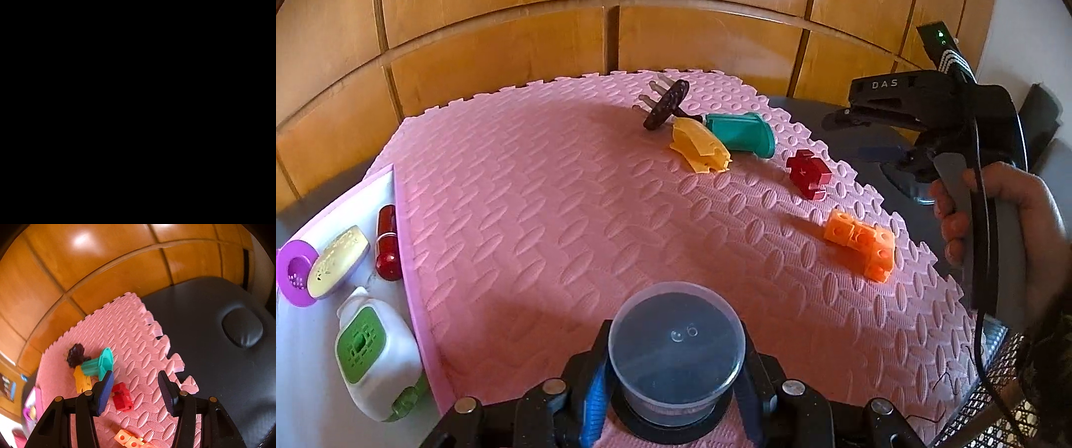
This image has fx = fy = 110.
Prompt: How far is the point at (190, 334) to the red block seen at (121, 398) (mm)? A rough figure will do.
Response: 161 millimetres

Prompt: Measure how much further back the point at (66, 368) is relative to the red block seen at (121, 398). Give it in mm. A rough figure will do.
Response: 133 millimetres

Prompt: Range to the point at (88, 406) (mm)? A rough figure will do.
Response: 62 millimetres

